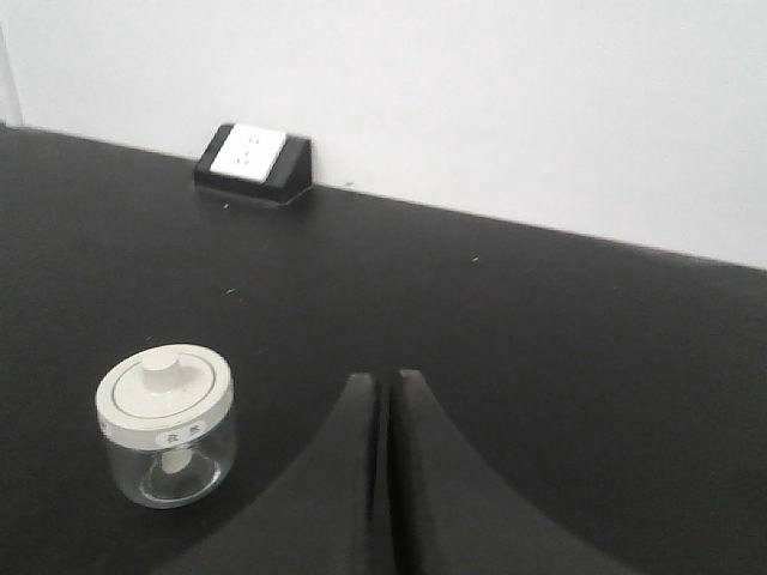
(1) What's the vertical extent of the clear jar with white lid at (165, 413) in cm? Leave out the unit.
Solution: 9.9
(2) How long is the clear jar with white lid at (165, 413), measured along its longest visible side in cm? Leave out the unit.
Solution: 10.4
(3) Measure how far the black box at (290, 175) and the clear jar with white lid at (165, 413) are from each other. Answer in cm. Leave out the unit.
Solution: 51.5
